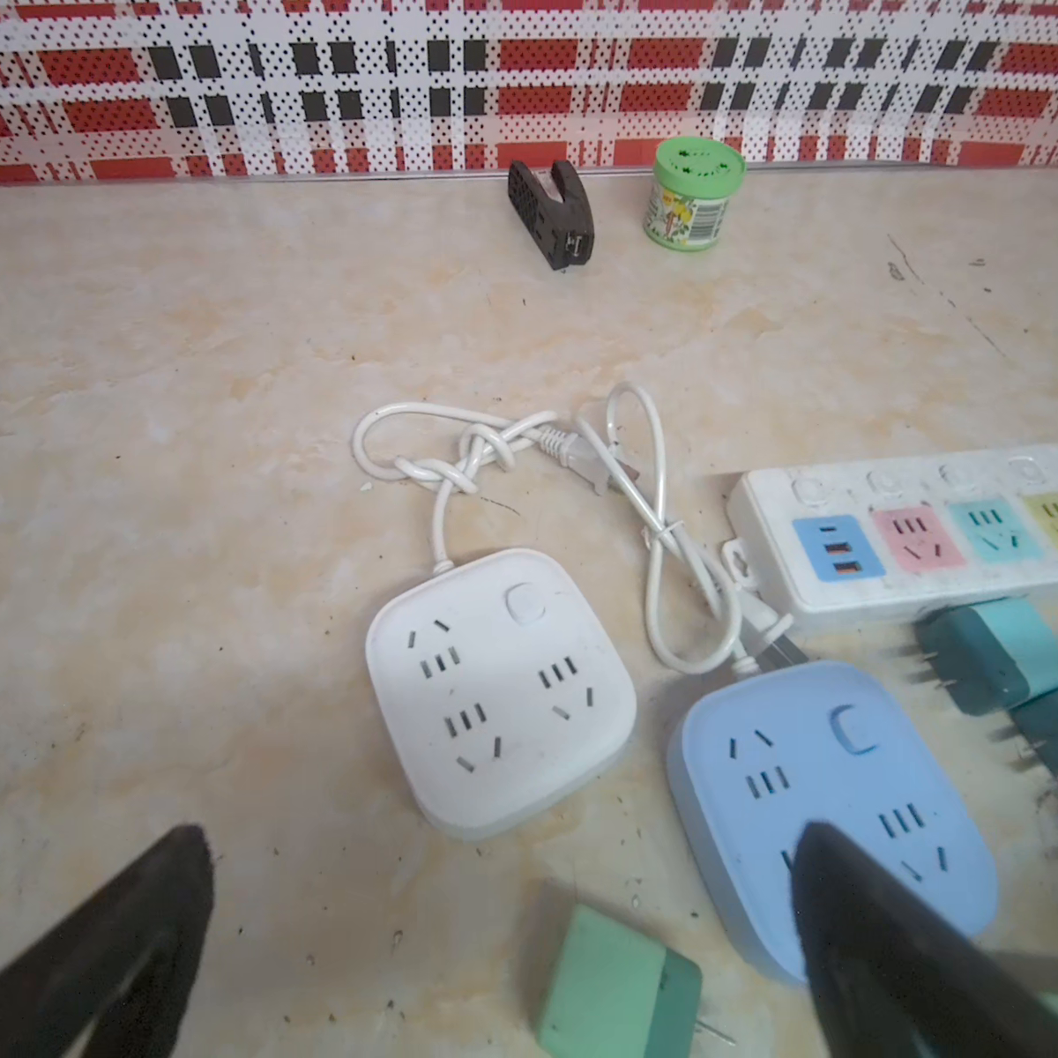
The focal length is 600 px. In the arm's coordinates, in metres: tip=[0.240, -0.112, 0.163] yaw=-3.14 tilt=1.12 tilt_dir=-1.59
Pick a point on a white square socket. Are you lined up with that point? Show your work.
White square socket: pixel (502, 681)
Where the gripper would land if it went straight down: (478, 947)
Offset right in the picture ≈ 0.008 m
Offset up in the picture ≈ 0.083 m
Picture right, in the arm's axes = (cos(yaw), sin(yaw)) = (cos(-3.14), sin(-3.14)) = (-1.000, -0.002)
Picture up, in the arm's axes = (-sin(yaw), cos(yaw)) = (0.002, -1.000)
Move = offset right · picture right + offset up · picture up = 0.008 · (-1.000, -0.002) + 0.083 · (0.002, -1.000) = (-0.008, -0.083) m
New position = tip + move = (0.240, -0.112) + (-0.008, -0.083) = (0.232, -0.195) m
Distance to move = √((-0.008)² + (-0.083)²) = 0.083 m
Lined up (within 0.02 m)? 0.083 ≥ 0.02, so no
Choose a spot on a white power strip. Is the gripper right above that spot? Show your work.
White power strip: pixel (867, 541)
Where the gripper would land if it went straight down: (478, 947)
Offset right in the picture ≈ 0.183 m
Offset up in the picture ≈ 0.150 m
Picture right, in the arm's axes = (cos(yaw), sin(yaw)) = (cos(-3.14), sin(-3.14)) = (-1.000, -0.002)
Picture up, in the arm's axes = (-sin(yaw), cos(yaw)) = (0.002, -1.000)
Move = offset right · picture right + offset up · picture up = 0.183 · (-1.000, -0.002) + 0.150 · (0.002, -1.000) = (-0.183, -0.150) m
New position = tip + move = (0.240, -0.112) + (-0.183, -0.150) = (0.057, -0.262) m
Distance to move = √((-0.183)² + (-0.150)²) = 0.237 m
Lined up (within 0.02 m)? 0.237 ≥ 0.02, so no
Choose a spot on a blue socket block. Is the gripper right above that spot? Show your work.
Blue socket block: pixel (1002, 659)
Where the gripper would land if it went straight down: (478, 947)
Offset right in the picture ≈ 0.226 m
Offset up in the picture ≈ 0.096 m
Picture right, in the arm's axes = (cos(yaw), sin(yaw)) = (cos(-3.14), sin(-3.14)) = (-1.000, -0.002)
Picture up, in the arm's axes = (-sin(yaw), cos(yaw)) = (0.002, -1.000)
Move = offset right · picture right + offset up · picture up = 0.226 · (-1.000, -0.002) + 0.096 · (0.002, -1.000) = (-0.226, -0.096) m
New position = tip + move = (0.240, -0.112) + (-0.226, -0.096) = (0.014, -0.208) m
Distance to move = √((-0.226)² + (-0.096)²) = 0.246 m
Lined up (within 0.02 m)? 0.246 ≥ 0.02, so no
